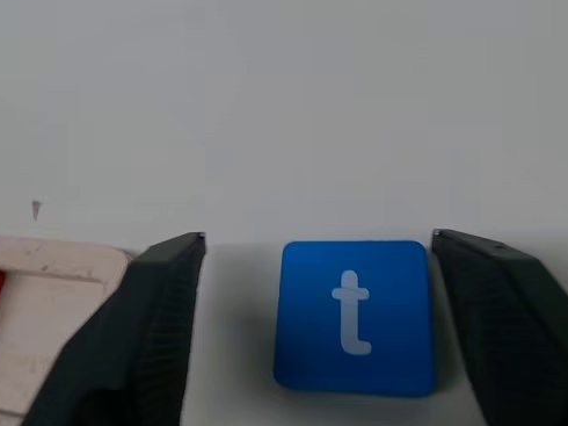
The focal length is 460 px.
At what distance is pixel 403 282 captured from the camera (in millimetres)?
97

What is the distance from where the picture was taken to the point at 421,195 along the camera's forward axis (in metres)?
0.115

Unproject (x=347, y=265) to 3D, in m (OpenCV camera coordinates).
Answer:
(0.014, 0.011, 0.100)

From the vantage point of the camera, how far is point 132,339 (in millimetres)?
64

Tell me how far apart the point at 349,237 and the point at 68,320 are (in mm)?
74

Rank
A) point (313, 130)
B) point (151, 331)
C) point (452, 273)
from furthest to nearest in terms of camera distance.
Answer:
point (313, 130) > point (452, 273) > point (151, 331)

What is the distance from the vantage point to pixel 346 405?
0.098m

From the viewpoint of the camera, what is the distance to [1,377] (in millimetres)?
111

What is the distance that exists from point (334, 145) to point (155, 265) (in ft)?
0.214

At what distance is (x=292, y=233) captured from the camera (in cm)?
11.5

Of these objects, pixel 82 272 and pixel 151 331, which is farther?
pixel 82 272

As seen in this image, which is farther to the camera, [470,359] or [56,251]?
[56,251]

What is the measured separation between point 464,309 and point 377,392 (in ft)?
0.076

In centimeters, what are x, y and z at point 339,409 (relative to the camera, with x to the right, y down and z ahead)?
(1.2, 4.1, 9.8)

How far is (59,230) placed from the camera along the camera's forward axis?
0.126m

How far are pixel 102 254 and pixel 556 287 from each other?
0.101 m

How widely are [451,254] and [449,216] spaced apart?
2.3cm

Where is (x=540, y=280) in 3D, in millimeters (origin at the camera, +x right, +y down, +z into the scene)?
(40, 11, 73)

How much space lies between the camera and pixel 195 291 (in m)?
0.092

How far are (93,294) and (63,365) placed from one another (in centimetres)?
5.7

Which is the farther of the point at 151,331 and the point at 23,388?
the point at 23,388

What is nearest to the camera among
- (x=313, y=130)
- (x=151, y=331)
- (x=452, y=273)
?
(x=151, y=331)

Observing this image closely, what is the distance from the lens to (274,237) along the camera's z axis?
0.116 m
